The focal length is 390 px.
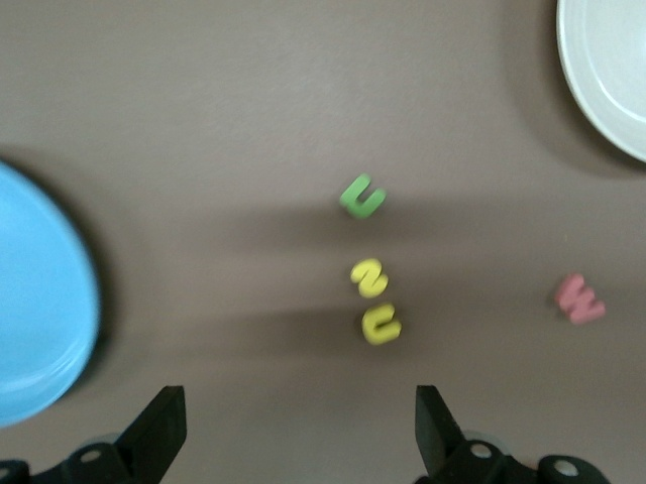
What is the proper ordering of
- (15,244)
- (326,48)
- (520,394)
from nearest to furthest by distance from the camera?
(326,48) → (15,244) → (520,394)

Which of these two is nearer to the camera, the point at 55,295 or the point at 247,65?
the point at 247,65

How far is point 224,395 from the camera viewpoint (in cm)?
29.8

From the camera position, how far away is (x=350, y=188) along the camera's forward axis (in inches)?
10.18

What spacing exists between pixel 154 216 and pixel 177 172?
0.034m

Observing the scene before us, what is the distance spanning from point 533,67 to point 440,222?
115mm

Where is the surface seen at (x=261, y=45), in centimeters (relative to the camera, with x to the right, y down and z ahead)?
(-4.1, -12.7, 24.5)

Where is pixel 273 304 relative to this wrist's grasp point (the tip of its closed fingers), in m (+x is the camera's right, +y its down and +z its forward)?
(-0.028, -0.021, 0.118)

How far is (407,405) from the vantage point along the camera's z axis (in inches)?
11.84

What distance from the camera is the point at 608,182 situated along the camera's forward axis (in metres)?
0.265

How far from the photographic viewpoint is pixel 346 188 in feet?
0.870

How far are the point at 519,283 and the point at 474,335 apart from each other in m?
0.049

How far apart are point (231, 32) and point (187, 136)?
0.071 metres

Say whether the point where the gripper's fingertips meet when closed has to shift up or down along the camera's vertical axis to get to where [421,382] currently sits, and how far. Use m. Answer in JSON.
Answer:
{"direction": "down", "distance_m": 0.042}

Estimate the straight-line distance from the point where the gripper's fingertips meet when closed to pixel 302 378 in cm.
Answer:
13.7

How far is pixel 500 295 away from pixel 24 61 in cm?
35.4

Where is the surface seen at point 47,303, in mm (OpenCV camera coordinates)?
(-197, 40, 274)

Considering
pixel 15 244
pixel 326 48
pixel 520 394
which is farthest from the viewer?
pixel 520 394

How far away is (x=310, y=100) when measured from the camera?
0.829 ft

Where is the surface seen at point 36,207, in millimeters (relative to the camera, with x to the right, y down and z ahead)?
(-189, -26, 254)

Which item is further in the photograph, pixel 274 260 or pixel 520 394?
pixel 520 394

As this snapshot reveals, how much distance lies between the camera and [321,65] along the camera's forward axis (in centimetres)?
24.8

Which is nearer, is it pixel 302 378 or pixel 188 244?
pixel 188 244

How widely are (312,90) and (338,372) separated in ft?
0.661

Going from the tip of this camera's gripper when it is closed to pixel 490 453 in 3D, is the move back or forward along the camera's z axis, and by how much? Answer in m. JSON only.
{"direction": "back", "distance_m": 0.063}

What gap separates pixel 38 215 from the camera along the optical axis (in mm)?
258

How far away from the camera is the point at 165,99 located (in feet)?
0.827
